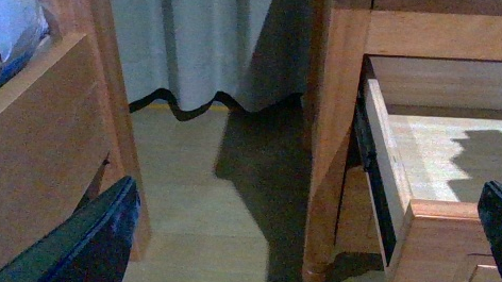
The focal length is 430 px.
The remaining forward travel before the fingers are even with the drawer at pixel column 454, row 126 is 29 centimeters.
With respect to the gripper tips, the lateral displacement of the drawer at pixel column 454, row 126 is 18 centimeters to the right.
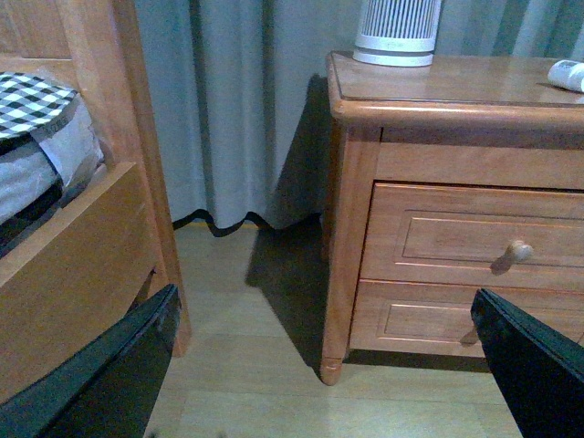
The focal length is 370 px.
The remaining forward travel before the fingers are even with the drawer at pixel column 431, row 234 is 31 centimeters.
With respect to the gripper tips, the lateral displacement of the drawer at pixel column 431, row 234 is 16 centimeters to the right.
